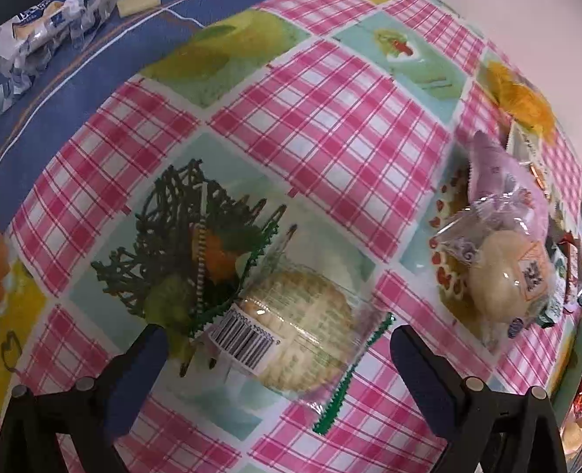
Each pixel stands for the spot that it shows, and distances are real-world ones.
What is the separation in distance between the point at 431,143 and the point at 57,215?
0.239 metres

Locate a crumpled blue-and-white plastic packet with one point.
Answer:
(51, 16)

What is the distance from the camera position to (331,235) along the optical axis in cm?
13.4

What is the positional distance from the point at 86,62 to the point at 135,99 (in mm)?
85

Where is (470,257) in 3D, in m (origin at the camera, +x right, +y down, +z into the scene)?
(0.105, 0.011, 0.131)

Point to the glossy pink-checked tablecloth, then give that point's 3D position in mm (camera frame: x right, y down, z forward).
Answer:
[323,134], at (19, -59, 146)

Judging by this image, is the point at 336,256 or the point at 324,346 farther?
the point at 336,256

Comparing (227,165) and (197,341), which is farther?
(227,165)

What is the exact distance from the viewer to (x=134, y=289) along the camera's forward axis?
110 millimetres

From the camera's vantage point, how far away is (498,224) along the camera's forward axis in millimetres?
118

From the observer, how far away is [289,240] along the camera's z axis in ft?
0.424

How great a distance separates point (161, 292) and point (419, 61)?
269mm

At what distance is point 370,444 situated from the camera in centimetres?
11.3

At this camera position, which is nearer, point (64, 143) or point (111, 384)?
point (111, 384)

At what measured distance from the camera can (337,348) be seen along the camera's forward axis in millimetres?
102

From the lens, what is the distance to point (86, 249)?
107 millimetres

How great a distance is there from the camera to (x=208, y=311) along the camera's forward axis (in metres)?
0.112

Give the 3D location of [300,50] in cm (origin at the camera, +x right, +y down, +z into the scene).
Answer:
(0.9, -13.4, 16.1)

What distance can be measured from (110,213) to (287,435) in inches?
5.65
